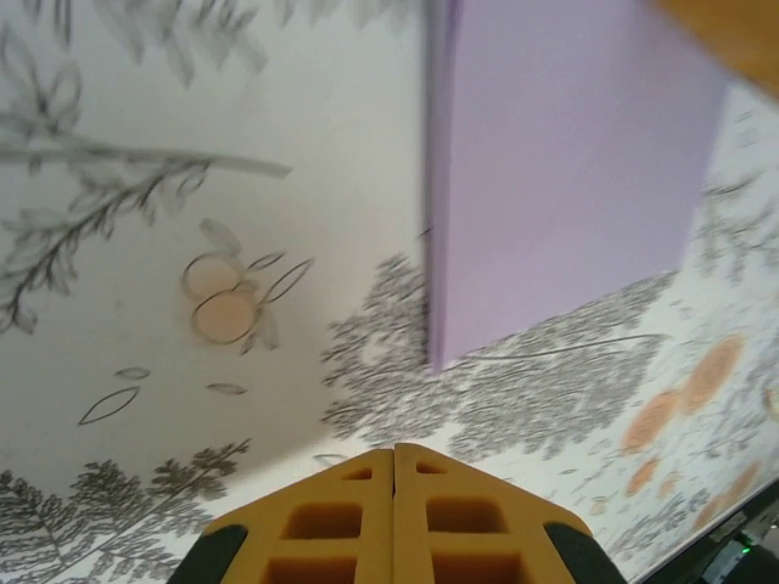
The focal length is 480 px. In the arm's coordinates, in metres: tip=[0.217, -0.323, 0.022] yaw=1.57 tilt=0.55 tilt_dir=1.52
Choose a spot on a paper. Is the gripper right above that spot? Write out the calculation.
Paper: at (586, 106)
Going straight down, the gripper lands at: (358, 426)
Error right in the image: about 0.057 m
Error up in the image: about 0.061 m
Image right, in the arm's axes = (cos(yaw), sin(yaw)) = (cos(1.57), sin(1.57)) = (0.001, 1.000)
Image up, in the arm's axes = (-sin(yaw), cos(yaw)) = (-1.000, 0.001)
Move = error right * image right + error up * image up = 0.057 * (0.001, 1.000) + 0.061 * (-1.000, 0.001) = (-0.061, 0.057) m
Target = tip + move = (0.217, -0.323) + (-0.061, 0.057) = (0.156, -0.266) m
Length of the move = sqrt((-0.061)^2 + 0.057^2) = 0.083 m
Lined up (within 0.02 m)? 0.083 >= 0.02, so no
